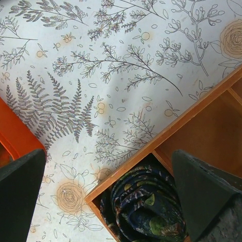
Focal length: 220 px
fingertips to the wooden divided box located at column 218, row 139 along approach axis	59 millimeters
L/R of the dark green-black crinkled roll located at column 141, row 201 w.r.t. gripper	Right
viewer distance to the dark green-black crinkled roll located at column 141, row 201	206 millimeters
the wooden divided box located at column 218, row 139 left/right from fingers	Right by 117 millimeters
